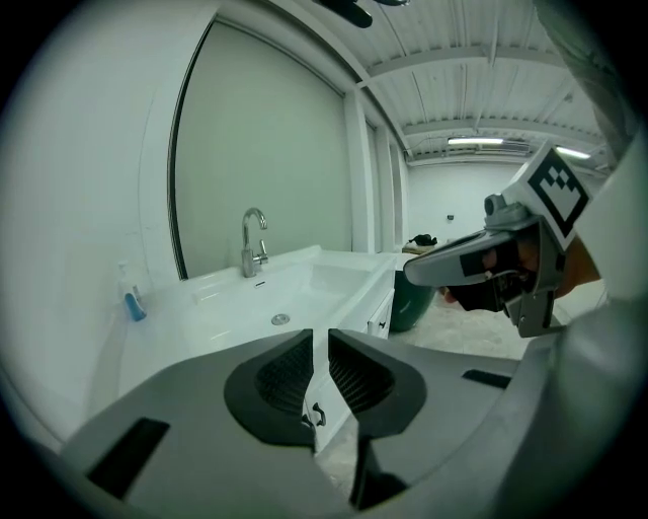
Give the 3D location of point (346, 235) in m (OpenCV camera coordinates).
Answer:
(0.233, -0.231, 1.569)

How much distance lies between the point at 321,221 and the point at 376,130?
2242mm

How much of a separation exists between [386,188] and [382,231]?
73.5 centimetres

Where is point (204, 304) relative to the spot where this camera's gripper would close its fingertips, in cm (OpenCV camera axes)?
(-39.1, 9.6, 29.1)

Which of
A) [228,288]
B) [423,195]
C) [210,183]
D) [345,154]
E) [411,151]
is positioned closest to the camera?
[228,288]

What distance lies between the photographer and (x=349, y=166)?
1515 millimetres

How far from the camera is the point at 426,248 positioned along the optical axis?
199.7cm

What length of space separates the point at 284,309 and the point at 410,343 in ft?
3.60

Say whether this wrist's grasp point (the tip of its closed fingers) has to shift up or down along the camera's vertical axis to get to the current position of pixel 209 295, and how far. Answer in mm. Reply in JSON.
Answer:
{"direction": "down", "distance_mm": 71}

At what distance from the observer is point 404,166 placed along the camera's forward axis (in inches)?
123.99

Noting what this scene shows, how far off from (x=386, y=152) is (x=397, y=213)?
4.003 feet

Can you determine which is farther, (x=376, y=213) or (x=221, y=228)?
(x=376, y=213)

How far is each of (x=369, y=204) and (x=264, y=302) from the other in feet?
4.83

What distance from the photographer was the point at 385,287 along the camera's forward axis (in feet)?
1.91

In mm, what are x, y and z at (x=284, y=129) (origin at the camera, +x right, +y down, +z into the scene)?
(-267, -850, 816)

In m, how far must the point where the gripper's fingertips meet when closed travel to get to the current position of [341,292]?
0.58

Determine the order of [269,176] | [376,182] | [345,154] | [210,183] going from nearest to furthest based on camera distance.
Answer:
1. [210,183]
2. [269,176]
3. [345,154]
4. [376,182]

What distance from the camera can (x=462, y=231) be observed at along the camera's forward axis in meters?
3.25

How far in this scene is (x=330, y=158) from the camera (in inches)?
48.75

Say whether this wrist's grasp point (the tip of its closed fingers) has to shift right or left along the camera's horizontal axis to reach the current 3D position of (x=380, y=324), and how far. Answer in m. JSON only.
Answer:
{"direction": "right", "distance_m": 0.210}

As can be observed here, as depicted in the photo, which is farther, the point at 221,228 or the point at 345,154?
the point at 345,154

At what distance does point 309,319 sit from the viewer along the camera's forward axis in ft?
1.76

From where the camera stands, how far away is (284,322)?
1.694ft

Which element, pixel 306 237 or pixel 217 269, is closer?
pixel 217 269

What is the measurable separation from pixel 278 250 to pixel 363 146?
1.46 metres

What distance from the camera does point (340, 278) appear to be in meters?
0.68

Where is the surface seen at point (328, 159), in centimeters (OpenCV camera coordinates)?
(3.7, -87.3, 122.0)
